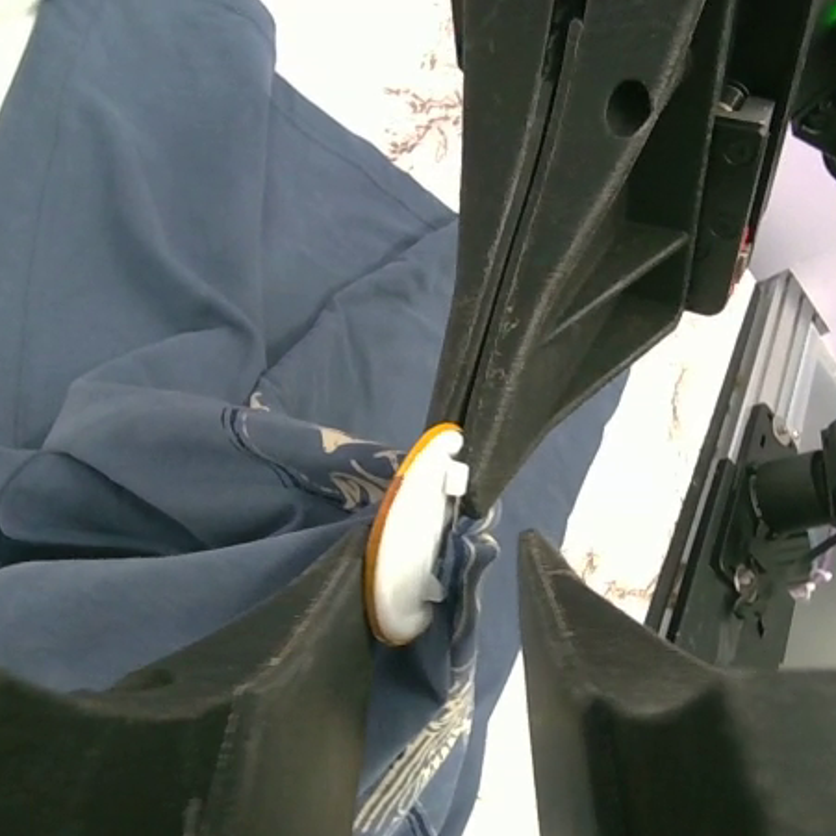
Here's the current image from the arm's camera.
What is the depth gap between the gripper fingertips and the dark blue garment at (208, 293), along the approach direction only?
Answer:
17.9 cm
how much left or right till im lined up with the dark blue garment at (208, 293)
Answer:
left: 11.4 cm
